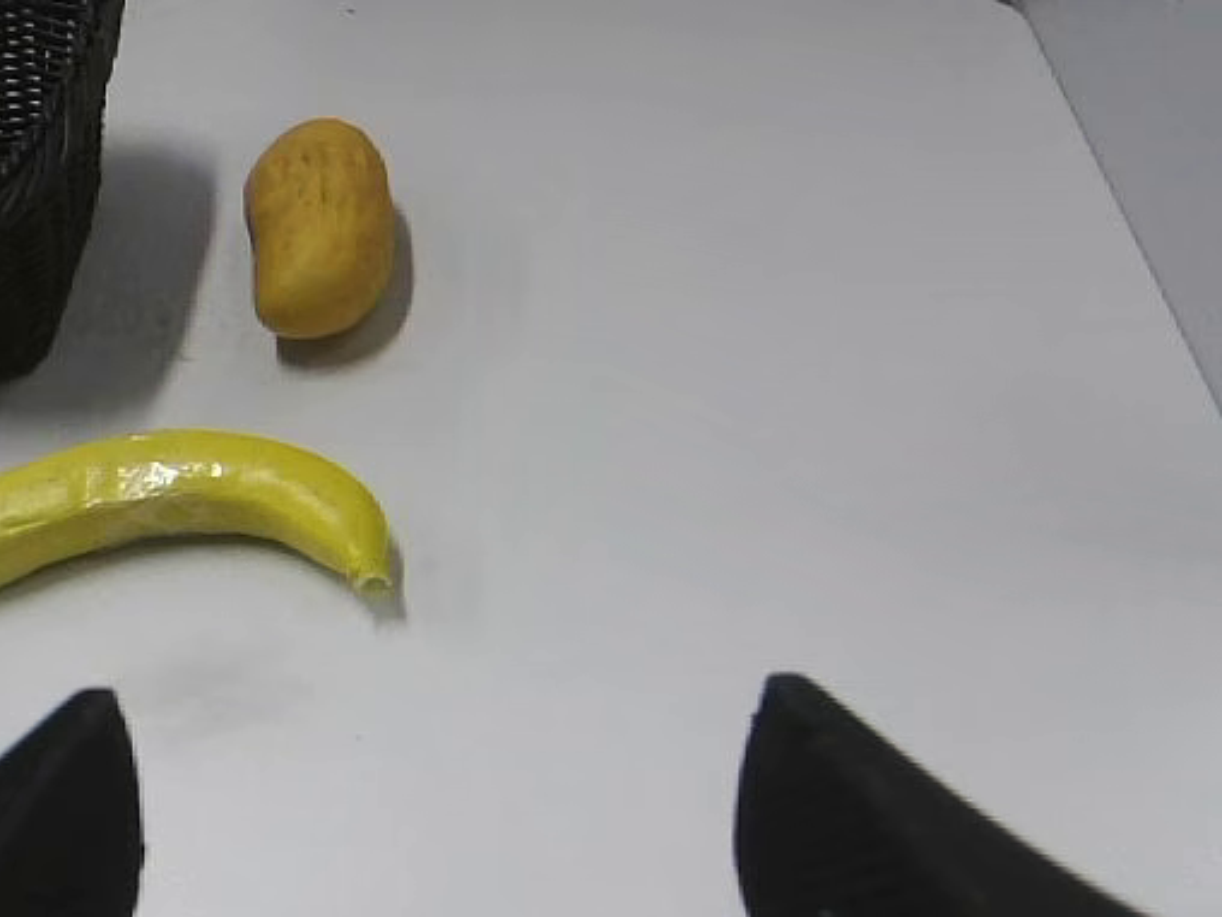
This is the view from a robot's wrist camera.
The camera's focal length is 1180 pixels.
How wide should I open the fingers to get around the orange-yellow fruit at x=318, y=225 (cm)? 5.5
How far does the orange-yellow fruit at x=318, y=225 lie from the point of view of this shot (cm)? 42.7
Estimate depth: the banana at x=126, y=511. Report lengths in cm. 37.4
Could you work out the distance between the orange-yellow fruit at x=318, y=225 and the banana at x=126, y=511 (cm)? 13.0
